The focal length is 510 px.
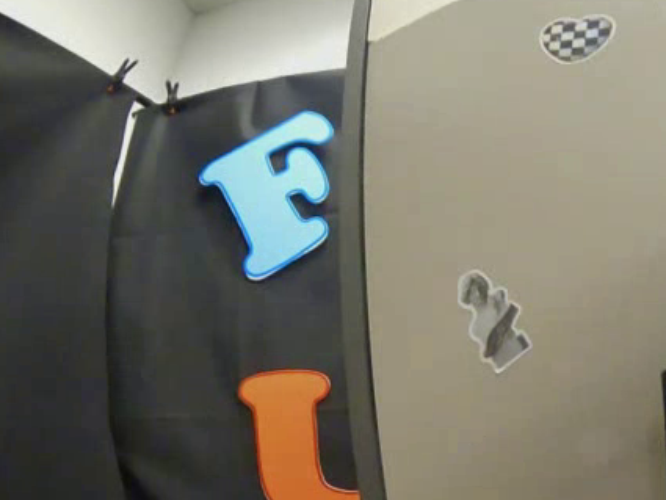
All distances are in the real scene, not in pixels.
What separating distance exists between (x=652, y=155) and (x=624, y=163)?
0.015 meters

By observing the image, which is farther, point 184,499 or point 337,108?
point 337,108

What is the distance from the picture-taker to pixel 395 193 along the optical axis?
0.316m

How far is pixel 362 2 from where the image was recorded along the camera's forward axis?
1.431 ft

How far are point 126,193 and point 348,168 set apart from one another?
0.751 m

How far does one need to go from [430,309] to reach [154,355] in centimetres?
68.4

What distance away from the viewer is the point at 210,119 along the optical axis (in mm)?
1013

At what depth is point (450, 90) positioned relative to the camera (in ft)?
1.005

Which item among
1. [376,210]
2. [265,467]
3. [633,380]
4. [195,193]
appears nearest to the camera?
[633,380]

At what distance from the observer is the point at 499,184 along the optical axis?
0.858 feet

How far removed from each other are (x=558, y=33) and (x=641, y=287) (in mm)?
181

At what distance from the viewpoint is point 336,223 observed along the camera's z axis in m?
0.871

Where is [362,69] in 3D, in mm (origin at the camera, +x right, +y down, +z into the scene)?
(12, -163, 380)

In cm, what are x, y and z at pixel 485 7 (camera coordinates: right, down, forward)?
(8.3, -19.8, 30.4)

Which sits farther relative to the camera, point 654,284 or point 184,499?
point 184,499

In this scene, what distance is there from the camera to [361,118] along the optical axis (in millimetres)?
360

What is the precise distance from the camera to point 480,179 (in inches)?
10.70

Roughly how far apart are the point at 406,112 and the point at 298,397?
580 mm

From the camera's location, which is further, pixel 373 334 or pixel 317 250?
pixel 317 250

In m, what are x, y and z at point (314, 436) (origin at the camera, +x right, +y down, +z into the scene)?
(-0.041, 0.323, 0.738)

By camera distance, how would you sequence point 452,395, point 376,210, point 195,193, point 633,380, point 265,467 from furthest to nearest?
point 195,193, point 265,467, point 376,210, point 452,395, point 633,380

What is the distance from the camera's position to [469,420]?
24.2 cm

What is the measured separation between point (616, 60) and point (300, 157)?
2.407ft
